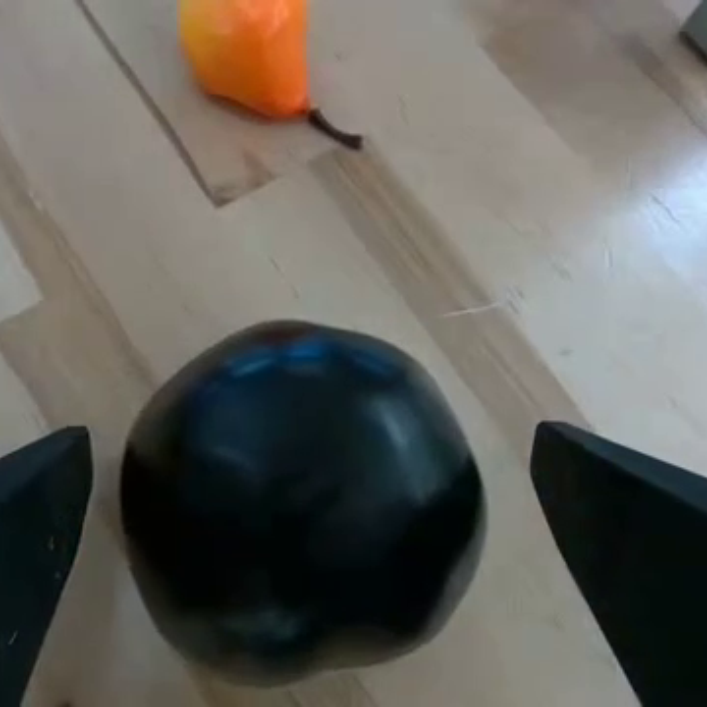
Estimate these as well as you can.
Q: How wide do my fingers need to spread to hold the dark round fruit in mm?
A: About 55 millimeters.
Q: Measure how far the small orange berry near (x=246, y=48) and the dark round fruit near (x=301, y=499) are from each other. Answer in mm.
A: About 104 millimeters.
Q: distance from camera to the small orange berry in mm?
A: About 141 millimeters.
